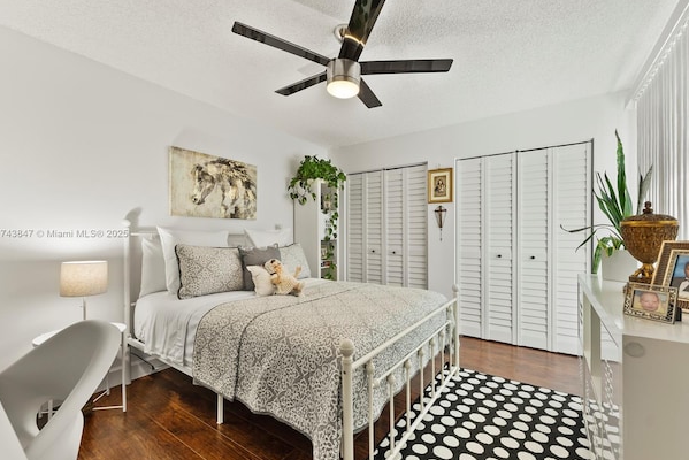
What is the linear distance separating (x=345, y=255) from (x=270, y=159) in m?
1.76

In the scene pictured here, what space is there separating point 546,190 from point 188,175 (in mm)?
3615

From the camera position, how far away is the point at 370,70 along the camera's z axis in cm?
190

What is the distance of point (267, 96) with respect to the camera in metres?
2.99

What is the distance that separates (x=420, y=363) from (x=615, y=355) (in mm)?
1139

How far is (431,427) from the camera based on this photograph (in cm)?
191

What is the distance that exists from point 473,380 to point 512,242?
160cm

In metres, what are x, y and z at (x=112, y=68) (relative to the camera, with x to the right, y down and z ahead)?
(-1.85, -1.29, 2.52)

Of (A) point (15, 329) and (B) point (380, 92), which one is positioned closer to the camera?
(A) point (15, 329)

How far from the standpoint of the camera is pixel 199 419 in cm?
203

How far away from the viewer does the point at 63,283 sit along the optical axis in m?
2.00

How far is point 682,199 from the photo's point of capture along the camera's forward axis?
1.69 m

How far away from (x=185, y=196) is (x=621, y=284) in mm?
3397

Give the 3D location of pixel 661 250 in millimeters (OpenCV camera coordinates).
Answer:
(1204, 77, 1155)

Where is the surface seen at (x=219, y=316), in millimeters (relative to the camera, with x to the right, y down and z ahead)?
(-777, 542, 1926)

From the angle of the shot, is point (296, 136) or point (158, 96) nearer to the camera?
point (158, 96)

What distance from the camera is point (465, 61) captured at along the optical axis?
2.35m

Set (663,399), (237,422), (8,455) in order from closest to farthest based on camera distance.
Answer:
(8,455), (663,399), (237,422)

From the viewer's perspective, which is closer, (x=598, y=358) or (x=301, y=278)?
(x=598, y=358)

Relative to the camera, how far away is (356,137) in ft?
13.9

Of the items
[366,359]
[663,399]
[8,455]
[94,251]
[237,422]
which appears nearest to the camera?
[8,455]

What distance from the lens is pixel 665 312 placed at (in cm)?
92

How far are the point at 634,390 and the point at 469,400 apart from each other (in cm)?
164
